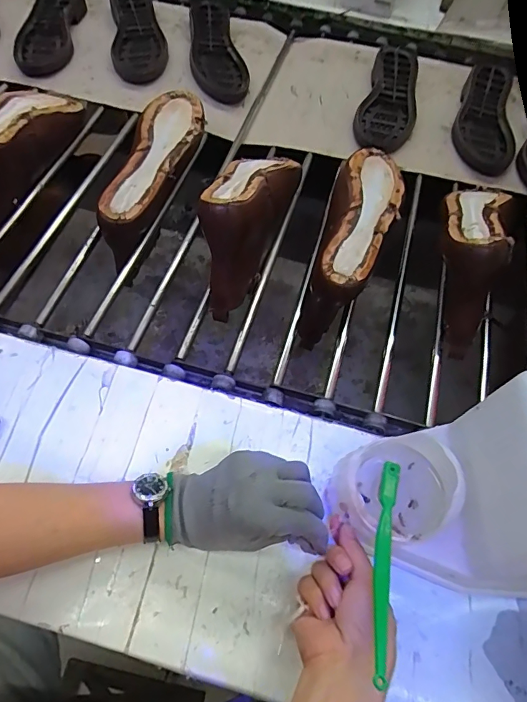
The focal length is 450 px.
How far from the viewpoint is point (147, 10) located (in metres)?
0.856

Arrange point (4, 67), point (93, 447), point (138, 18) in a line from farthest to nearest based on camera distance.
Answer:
1. point (138, 18)
2. point (4, 67)
3. point (93, 447)

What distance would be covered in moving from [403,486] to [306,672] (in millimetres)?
165

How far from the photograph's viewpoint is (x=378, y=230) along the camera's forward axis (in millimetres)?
545

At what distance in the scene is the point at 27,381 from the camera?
44.2 centimetres

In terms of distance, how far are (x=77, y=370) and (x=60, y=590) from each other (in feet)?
0.654

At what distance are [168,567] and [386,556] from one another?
0.585ft

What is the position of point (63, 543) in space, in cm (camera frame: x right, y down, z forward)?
(-14.8, 14.3, 32.5)

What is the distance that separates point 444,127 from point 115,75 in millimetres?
577

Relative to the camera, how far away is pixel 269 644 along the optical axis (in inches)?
13.76

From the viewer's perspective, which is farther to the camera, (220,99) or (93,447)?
(220,99)

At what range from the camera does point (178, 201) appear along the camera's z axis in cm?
82.6

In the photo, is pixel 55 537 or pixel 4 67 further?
pixel 4 67

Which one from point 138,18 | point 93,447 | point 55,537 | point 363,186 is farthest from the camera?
point 138,18

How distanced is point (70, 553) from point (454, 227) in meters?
0.510

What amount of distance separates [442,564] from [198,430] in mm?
238

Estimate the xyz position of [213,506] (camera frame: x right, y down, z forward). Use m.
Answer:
(-0.038, 0.118, 0.337)

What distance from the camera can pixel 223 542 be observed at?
344mm

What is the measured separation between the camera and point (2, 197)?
1.946ft

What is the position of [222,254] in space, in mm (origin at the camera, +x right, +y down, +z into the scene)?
(-47, -109, 507)

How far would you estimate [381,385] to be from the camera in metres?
0.517

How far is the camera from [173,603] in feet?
1.177

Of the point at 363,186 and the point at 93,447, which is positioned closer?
the point at 93,447
